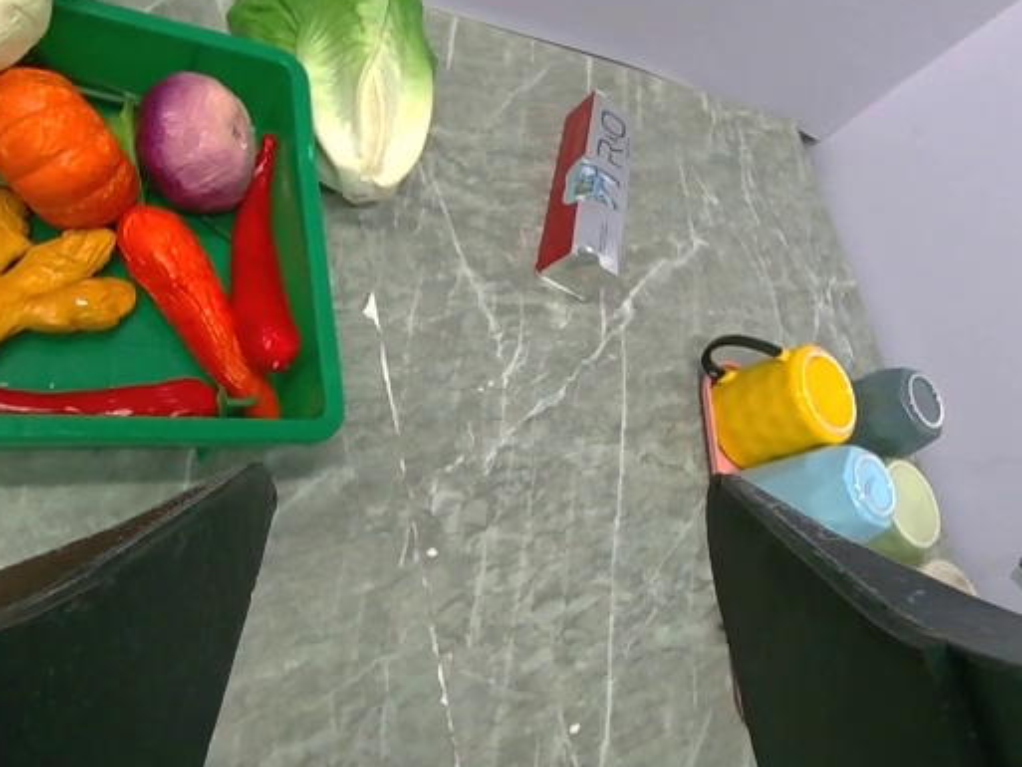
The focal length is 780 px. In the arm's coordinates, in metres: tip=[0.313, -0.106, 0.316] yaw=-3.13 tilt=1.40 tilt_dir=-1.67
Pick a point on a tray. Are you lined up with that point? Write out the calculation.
Tray: at (122, 48)
Spot straight below the gripper: (169, 673)
Gap right in the picture ≈ -0.102 m
Gap up in the picture ≈ 0.310 m
Picture right, in the arm's axes = (cos(yaw), sin(yaw)) = (cos(-3.13), sin(-3.13)) = (-1.000, -0.012)
Picture up, in the arm's axes = (-sin(yaw), cos(yaw)) = (0.012, -1.000)
Move = gap right * picture right + gap up * picture up = -0.102 * (-1.000, -0.012) + 0.310 * (0.012, -1.000) = (0.106, -0.309) m
New position = tip + move = (0.313, -0.106) + (0.106, -0.309) = (0.419, -0.415) m
Distance to move = sqrt(0.106^2 + (-0.309)^2) = 0.327 m
Lined up (within 0.02 m)? 0.327 >= 0.02, so no
